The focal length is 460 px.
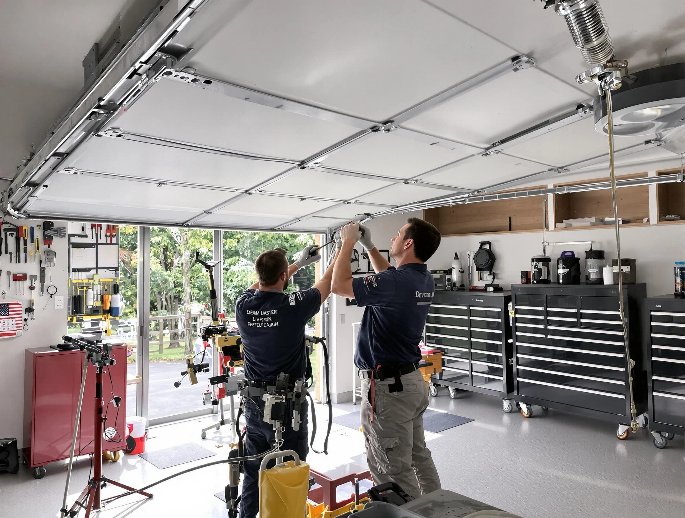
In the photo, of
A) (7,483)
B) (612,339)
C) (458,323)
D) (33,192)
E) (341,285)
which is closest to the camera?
(341,285)

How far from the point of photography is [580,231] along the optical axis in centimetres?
529

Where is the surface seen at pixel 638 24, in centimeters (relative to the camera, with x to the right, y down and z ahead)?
(92, -73, 142)

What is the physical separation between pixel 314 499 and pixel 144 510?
1.33m

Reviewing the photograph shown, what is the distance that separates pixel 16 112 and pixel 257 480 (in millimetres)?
3527

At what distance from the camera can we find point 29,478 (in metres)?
3.70

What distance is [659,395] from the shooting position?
4.14 m

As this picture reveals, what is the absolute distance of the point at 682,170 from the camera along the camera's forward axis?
322 centimetres

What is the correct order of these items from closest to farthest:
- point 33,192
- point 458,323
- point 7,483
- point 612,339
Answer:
point 33,192 < point 7,483 < point 612,339 < point 458,323

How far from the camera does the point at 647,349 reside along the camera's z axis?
4.25 metres

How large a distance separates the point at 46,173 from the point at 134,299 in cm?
285

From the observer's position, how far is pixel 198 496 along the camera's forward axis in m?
3.45

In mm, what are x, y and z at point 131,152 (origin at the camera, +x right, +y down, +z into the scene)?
(-997, -504, 2158)

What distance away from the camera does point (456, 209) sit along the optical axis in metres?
6.79

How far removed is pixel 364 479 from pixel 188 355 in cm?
291

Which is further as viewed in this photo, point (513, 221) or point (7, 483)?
point (513, 221)

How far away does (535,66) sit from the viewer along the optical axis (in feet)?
5.30

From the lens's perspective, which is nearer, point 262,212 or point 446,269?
point 262,212

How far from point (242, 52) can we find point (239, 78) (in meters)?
0.17

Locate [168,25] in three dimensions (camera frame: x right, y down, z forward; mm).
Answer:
(-471, -633, 1239)

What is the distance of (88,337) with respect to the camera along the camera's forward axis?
12.8 ft

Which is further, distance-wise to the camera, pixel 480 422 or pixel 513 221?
pixel 513 221

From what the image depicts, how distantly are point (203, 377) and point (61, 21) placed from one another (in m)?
4.21
